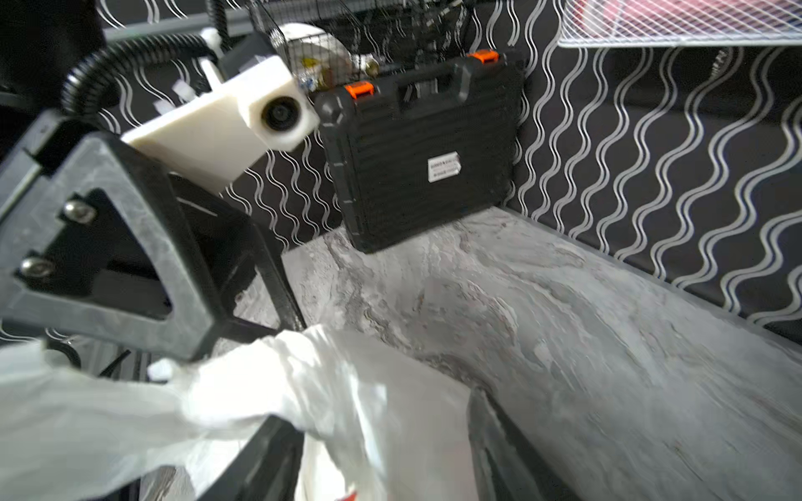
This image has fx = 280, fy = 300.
From the fingertips, how would one move along the gripper's axes to arrive at the black hard case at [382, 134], in metres? Just the number. Use signs: + is right and up and forward.
=> (-0.014, 0.036, 0.414)
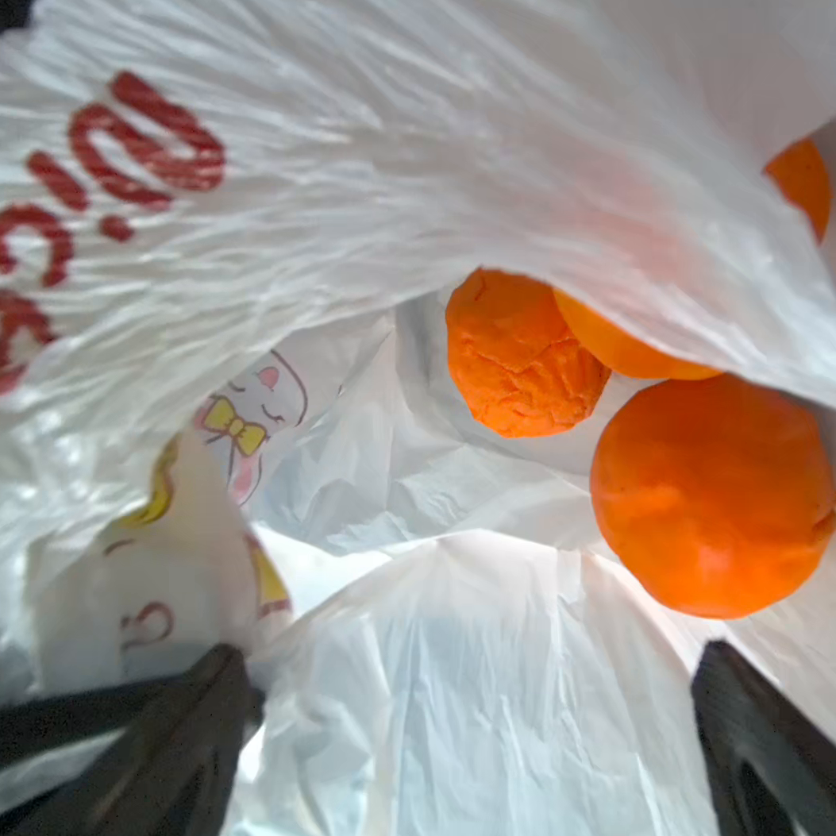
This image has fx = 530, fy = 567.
From the fingertips, how would one move along the gripper's axes to arrive at the creased white plastic bag at [158, 215], in metres? Just the number. Count right and up and forward as positive.
=> (-0.046, 0.073, 0.014)
